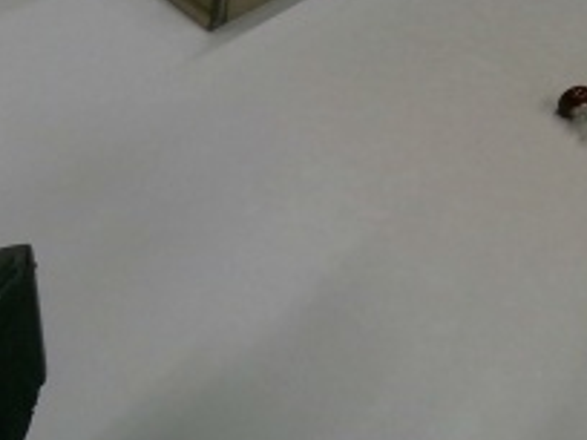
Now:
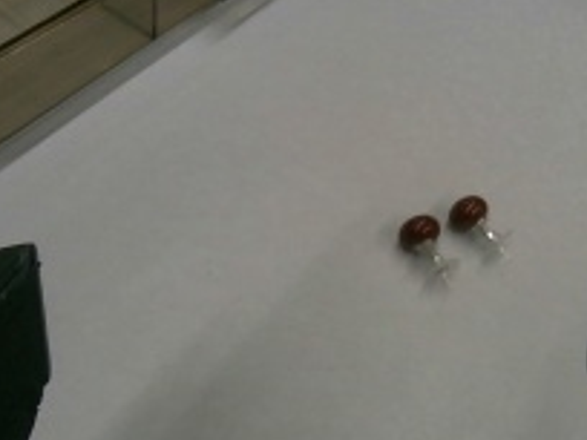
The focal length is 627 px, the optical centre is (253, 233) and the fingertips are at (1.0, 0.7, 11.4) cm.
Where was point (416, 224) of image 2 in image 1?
[574, 92]
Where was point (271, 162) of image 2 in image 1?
[450, 49]
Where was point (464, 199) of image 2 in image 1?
out of view
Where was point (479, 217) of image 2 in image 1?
out of view
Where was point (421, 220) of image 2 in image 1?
[578, 89]
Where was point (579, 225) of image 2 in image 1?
out of view
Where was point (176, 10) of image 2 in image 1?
out of view
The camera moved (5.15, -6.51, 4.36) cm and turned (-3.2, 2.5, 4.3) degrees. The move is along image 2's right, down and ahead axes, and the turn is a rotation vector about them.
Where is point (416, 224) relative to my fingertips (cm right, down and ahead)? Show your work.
Same point in image 1: (574, 92)
Lens distortion: small
Without the rotation = (574, 92) rotated by (3.2, -2.5, -4.3) degrees = (532, 35)
Parallax in y = 35 - 224 = -189 px
Pixels from centre = 35 - 233 = -198 px
Depth = (focal length · move down - pixels from centre · move ahead) / parallax = (627 · (-6.51) - (-198) · 4.36) / (-189) = (-4081.77 - (-863.28)) / (-189) = -3218.49 / (-189) = 17.0 cm
Right of the camera = (x - centre x) · depth / focal length = (416 - 253) · 17.0 / 627 = 4.4 cm
Down from the camera = (y - centre y) · depth / focal length = (224 - 233) · 17.0 / 627 = -0.2 cm
Offset = (right, down, depth) - fingertips = (4.4, -0.2, 17.0) - (1.0, 0.7, 11.4) = (3.4, -0.9, 5.6) cm
Would the fingertips close on that exact spot? no
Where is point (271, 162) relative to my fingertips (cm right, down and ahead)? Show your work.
Same point in image 1: (450, 49)
Lens distortion: small
Without the rotation = (450, 49) rotated by (3.2, -2.5, -4.3) degrees = (408, -1)
Parallax in y = -1 - 162 = -163 px
Pixels from centre = -1 - 233 = -234 px
Depth = (focal length · move down - pixels from centre · move ahead) / parallax = (627 · (-6.51) - (-234) · 4.36) / (-163) = (-4081.77 - (-1020.24)) / (-163) = -3061.53 / (-163) = 18.8 cm
Right of the camera = (x - centre x) · depth / focal length = (271 - 253) · 18.8 / 627 = 0.5 cm
Down from the camera = (y - centre y) · depth / focal length = (162 - 233) · 18.8 / 627 = -2.1 cm
Offset = (right, down, depth) - fingertips = (0.5, -2.1, 18.8) - (1.0, 0.7, 11.4) = (-0.5, -2.8, 7.4) cm
Would the fingertips close on that exact spot? no
